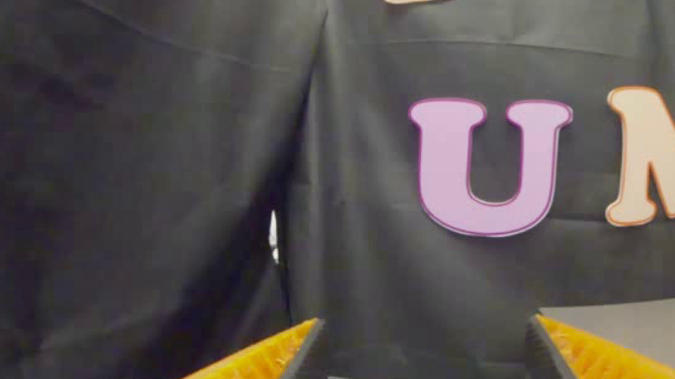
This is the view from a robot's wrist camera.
How far into the scene is the spot at pixel (231, 269), counting from the camera? [centimeters] Reply in plain English.
Answer:
The spot at pixel (231, 269) appears at a camera distance of 59.0 cm.
I'd like to know which is nearer the camera: the spot at pixel (257, 166) or the spot at pixel (113, 117). Reply in plain English.
Answer:
Between the spot at pixel (257, 166) and the spot at pixel (113, 117), the lens is nearest to the spot at pixel (113, 117).
Okay, the spot at pixel (303, 10) versus the spot at pixel (619, 287): which one's closer to the camera? Reply in plain English.
Answer:
Depth-wise, of the spot at pixel (303, 10) and the spot at pixel (619, 287), the nearer is the spot at pixel (619, 287).
How far would I have to move to get from the spot at pixel (231, 269) to the spot at pixel (303, 10) in a straight line? [centimeters] Reply in plain English.
Answer:
distance from the spot at pixel (231, 269) to the spot at pixel (303, 10) is roughly 55.6 cm
In this picture, how far from the camera is the spot at pixel (431, 188)? [centimeters] Reply in plain English.
Answer:
Measured from the camera, the spot at pixel (431, 188) is 70.1 cm away.
distance from camera to the spot at pixel (539, 204)? [centimeters] Reply in plain English.
Answer:
Relative to the camera, the spot at pixel (539, 204) sits at a depth of 63.0 cm.
Kindly provide the distance between the spot at pixel (539, 204) and the spot at pixel (431, 188). [centimeters] Reply in plain English.
Answer:
The spot at pixel (539, 204) and the spot at pixel (431, 188) sit about 19.5 cm from each other.
